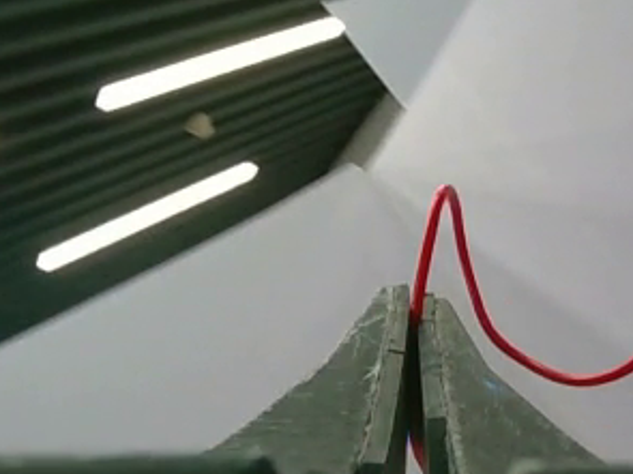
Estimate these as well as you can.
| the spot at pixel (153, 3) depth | 261 centimeters |
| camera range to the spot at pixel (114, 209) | 362 centimeters |
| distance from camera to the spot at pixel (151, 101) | 312 centimeters |
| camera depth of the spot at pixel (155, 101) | 315 centimeters |
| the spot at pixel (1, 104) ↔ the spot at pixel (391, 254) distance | 188 centimeters |
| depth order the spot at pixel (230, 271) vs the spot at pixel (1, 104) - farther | the spot at pixel (1, 104) |
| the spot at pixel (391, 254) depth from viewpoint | 102 centimeters |
